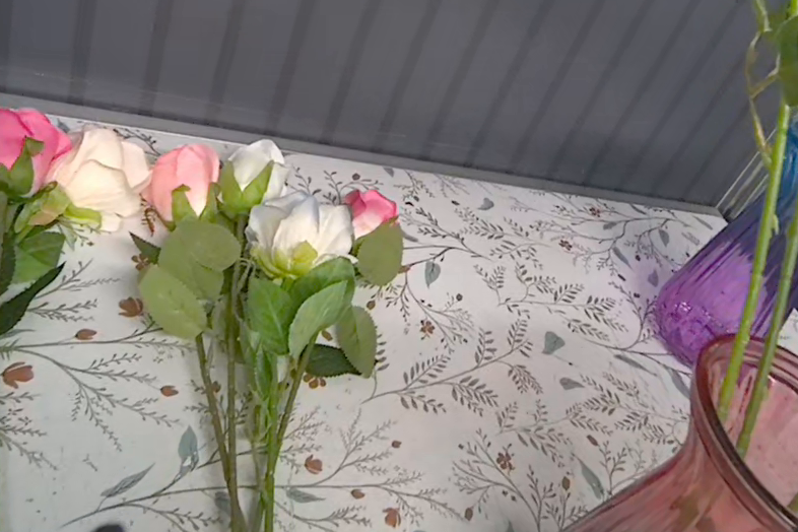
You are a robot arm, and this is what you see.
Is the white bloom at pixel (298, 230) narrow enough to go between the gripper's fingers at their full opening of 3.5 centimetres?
no
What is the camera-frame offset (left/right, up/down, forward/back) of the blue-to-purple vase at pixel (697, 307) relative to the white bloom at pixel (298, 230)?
32.9 centimetres right; 7.8 centimetres down; 15.2 centimetres forward
